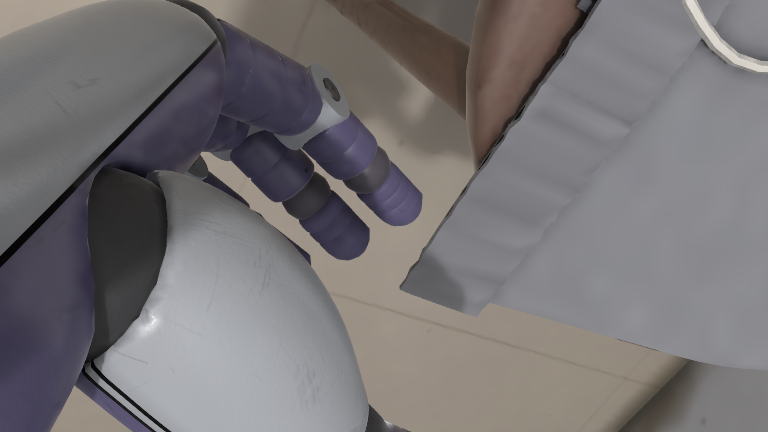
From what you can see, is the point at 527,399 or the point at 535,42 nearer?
the point at 535,42

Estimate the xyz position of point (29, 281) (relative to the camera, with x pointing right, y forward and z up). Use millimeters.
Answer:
(-34, 64, -6)

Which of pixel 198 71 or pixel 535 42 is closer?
pixel 198 71

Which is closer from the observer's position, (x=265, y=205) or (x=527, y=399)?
(x=265, y=205)

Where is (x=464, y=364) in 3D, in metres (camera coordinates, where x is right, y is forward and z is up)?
(0.114, 0.957, -0.211)

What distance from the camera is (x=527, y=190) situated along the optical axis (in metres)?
0.254

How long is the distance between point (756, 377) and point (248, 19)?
77.1 cm

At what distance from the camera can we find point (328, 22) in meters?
0.675

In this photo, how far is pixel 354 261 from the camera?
0.842 meters

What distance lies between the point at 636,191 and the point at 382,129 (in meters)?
0.502

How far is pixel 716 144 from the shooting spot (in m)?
0.250

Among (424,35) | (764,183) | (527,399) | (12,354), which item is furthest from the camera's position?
(527,399)

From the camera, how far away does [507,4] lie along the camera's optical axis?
22.7cm

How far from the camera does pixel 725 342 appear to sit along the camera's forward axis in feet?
1.020

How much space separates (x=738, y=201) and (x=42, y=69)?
258 millimetres

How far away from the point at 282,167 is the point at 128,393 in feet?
0.392

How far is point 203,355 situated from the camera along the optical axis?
0.081m

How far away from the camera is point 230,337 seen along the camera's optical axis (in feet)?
0.271

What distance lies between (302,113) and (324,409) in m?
0.089

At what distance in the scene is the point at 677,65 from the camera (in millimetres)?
226

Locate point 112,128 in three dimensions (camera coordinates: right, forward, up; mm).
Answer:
(-34, 85, 11)

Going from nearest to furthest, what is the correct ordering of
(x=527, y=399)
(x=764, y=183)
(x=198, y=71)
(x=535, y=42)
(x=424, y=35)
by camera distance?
(x=198, y=71)
(x=535, y=42)
(x=764, y=183)
(x=424, y=35)
(x=527, y=399)

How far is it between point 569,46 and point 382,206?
8.3 cm
